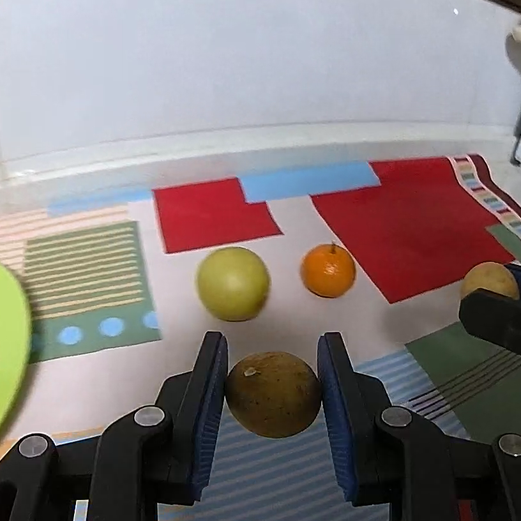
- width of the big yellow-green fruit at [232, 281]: 4.8 cm
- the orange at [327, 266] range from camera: 28.1 cm
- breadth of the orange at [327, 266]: 4.1 cm
